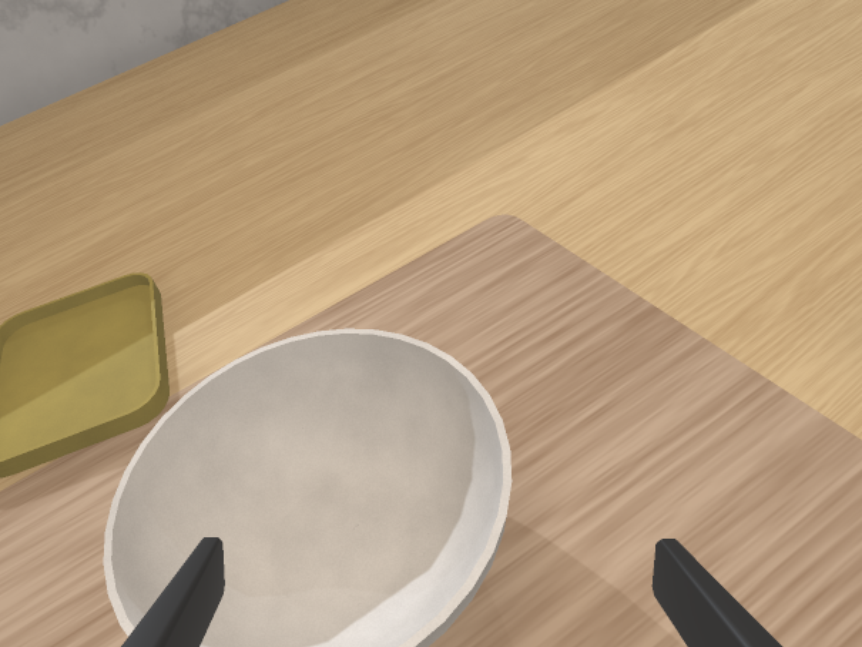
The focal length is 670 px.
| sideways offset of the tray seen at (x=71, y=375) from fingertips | left: 0.205 meters |
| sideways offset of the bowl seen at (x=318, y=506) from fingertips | left: 0.046 meters |
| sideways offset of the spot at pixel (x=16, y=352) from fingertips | left: 0.254 meters |
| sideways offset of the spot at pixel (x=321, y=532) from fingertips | left: 0.044 meters |
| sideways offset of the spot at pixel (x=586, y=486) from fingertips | right: 0.071 meters |
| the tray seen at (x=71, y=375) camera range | 0.402 meters |
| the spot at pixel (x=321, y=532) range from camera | 0.294 meters |
